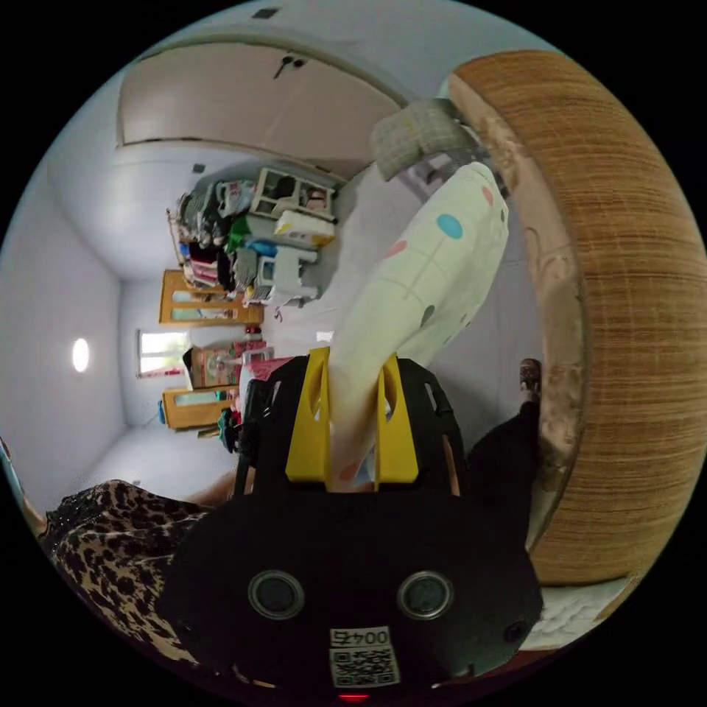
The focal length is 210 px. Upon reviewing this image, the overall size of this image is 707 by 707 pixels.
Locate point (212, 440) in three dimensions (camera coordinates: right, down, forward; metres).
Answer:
(-2.610, 1.473, 3.062)

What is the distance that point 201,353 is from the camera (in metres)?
2.86

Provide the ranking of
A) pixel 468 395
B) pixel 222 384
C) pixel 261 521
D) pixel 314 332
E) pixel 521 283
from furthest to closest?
pixel 222 384, pixel 314 332, pixel 468 395, pixel 521 283, pixel 261 521

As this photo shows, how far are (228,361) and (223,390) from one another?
1.709 ft

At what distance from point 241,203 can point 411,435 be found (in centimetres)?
226.5

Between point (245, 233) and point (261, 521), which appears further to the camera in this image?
point (245, 233)

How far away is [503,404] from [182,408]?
166.90 inches

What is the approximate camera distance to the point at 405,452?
0.07 meters

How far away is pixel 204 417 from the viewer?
299.1 centimetres

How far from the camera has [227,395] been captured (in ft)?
10.35

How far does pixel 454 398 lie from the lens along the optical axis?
3.739 ft

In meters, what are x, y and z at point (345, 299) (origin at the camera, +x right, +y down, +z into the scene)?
(-0.089, -0.568, 1.860)

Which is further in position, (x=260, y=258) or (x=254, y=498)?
(x=260, y=258)

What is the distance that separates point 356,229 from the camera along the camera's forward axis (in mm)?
1681

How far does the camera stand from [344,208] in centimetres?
178.7

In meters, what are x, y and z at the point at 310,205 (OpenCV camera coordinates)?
(-0.439, -1.531, 1.675)

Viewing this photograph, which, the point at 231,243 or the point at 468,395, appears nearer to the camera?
the point at 468,395

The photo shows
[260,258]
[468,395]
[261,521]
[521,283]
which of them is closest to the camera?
[261,521]

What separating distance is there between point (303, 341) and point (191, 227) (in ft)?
6.23

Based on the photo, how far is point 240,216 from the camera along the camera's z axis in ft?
5.11

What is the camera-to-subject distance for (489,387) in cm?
98.1

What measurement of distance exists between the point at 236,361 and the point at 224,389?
52.6cm

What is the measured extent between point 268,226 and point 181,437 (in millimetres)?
3641
